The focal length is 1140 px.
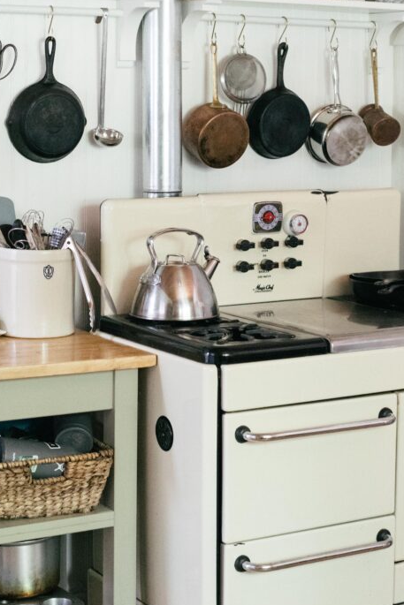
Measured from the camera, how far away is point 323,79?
3288 millimetres

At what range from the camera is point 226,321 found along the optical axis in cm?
276

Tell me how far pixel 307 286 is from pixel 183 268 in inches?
21.9

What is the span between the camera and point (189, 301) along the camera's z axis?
2.67 metres

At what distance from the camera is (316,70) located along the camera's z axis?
3274 mm

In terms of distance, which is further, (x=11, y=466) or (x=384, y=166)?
(x=384, y=166)

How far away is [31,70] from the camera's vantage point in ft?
9.36

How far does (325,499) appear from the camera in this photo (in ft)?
8.26

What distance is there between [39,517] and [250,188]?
116 cm

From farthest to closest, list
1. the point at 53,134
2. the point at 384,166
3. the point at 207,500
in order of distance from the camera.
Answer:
the point at 384,166 → the point at 53,134 → the point at 207,500

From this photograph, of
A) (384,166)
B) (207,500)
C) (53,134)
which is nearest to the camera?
(207,500)

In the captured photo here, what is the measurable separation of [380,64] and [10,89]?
1.15 metres

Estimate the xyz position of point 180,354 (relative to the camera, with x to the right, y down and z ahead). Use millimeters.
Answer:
(-46, 112, 2467)

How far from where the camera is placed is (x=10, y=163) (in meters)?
2.86

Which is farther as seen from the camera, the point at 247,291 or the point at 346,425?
the point at 247,291

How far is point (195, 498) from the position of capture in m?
2.42

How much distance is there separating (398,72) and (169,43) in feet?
2.70

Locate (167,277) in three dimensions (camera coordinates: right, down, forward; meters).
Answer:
(-0.08, -0.06, 2.68)

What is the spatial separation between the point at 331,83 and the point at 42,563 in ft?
5.16

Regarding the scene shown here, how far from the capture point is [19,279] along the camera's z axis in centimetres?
271

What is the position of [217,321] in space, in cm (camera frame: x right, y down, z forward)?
(4, 4, 274)

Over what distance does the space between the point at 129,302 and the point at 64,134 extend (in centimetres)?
45

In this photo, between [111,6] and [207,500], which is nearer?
[207,500]
